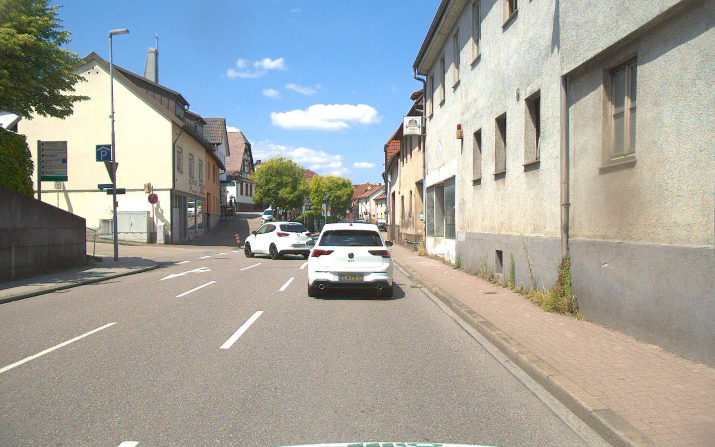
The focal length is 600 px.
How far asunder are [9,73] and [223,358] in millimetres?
17687

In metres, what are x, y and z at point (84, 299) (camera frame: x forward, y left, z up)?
(12.03, 5.58, -1.52)

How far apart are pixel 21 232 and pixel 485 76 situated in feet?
42.0

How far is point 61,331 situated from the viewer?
27.0ft

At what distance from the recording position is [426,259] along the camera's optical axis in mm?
21447

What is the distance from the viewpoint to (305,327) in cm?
849

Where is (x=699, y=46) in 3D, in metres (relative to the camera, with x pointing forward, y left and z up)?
(5.79, -3.24, 1.59)

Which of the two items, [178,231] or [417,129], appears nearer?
[417,129]

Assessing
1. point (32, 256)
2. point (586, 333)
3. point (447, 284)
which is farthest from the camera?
point (32, 256)

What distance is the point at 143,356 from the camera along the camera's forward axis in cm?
664

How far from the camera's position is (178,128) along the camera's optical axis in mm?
37688

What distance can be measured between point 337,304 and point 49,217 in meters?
11.1

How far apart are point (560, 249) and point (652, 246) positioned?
2862 mm

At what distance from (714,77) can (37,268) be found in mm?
17084

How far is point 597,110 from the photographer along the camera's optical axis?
7979mm

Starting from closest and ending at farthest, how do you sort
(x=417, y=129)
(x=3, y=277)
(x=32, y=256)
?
1. (x=3, y=277)
2. (x=32, y=256)
3. (x=417, y=129)

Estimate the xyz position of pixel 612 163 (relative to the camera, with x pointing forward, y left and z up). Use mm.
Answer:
(7490, -3097, 672)

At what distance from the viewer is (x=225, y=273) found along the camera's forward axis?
1726 cm

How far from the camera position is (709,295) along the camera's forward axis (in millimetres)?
5547

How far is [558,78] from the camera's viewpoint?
9.53 m

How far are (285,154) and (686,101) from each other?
51.5 meters

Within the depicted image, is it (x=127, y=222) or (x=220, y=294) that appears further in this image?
(x=127, y=222)

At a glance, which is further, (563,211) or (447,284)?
(447,284)
